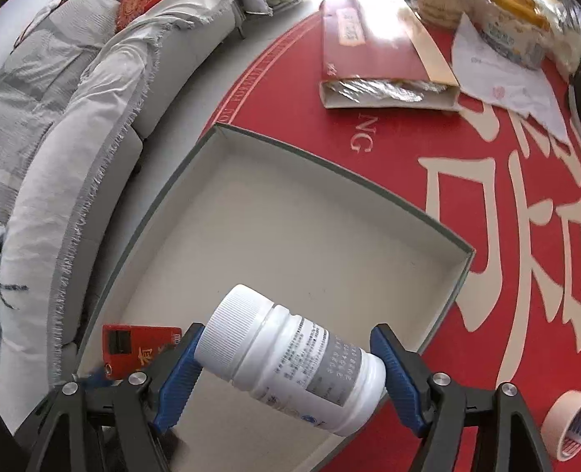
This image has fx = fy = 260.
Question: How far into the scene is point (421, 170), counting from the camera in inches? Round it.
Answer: 7 inches

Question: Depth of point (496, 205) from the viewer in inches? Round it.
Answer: 6 inches

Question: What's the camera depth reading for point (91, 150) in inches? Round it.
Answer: 22 inches

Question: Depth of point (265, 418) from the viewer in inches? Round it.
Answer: 5 inches

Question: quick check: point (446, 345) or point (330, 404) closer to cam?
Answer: point (330, 404)

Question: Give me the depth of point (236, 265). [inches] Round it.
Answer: 7 inches

